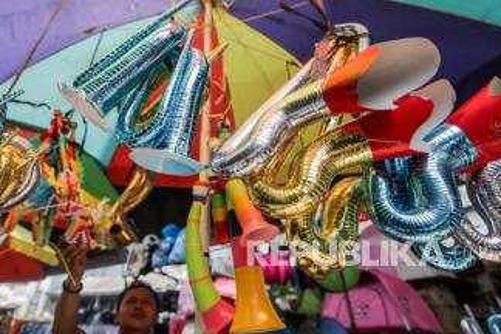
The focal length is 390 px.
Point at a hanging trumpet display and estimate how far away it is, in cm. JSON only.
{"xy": [201, 272], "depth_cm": 88.6}
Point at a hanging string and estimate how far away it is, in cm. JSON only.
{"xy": [50, 22], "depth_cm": 103.6}
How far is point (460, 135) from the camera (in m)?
0.891
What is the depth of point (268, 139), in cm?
75.5
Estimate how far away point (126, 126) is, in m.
0.841
